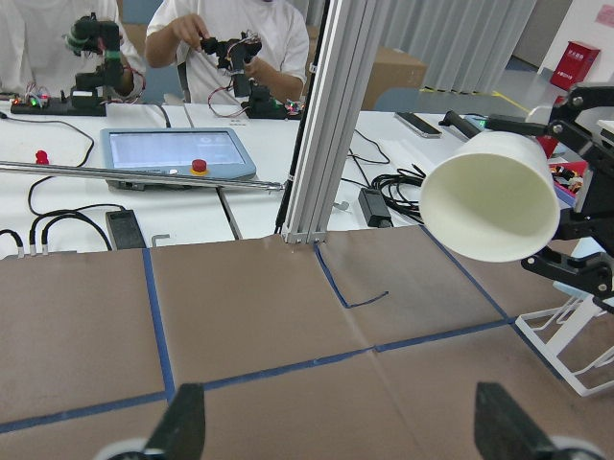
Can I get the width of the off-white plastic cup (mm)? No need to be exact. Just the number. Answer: 94
